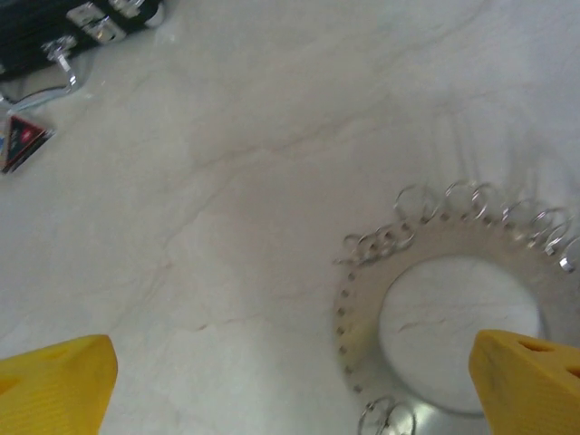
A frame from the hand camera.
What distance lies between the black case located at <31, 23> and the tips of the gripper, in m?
0.368
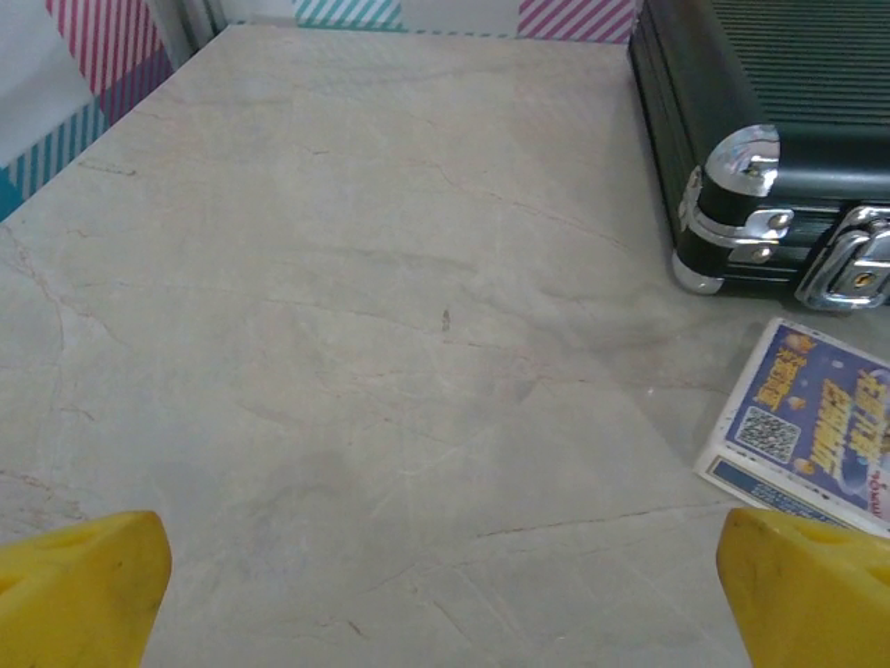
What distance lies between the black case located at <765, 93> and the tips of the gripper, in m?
0.180
